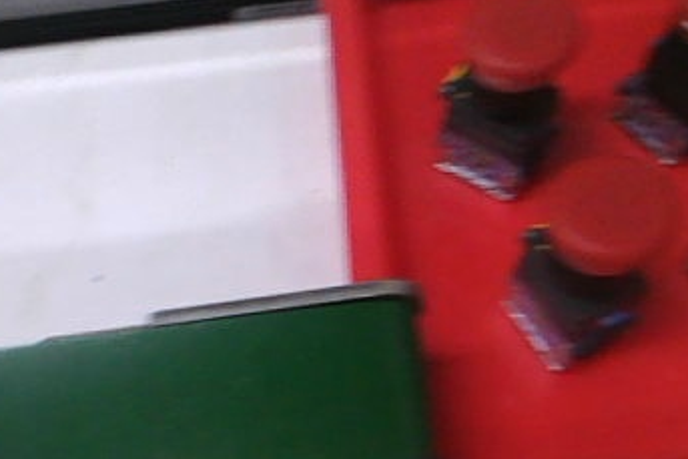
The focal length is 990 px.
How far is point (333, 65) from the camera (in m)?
0.38
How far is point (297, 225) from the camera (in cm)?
38.0
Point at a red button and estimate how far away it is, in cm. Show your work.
Pixel: (522, 35)
Edge pixels: (468, 38), (576, 38)
Size in pixels = 576 - 468 = 108 px
Real size ~ 3.3 cm
Distance from the camera = focal length * real size / size in pixels = 990 * 3.3 / 108 = 30.2 cm
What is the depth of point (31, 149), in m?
0.41
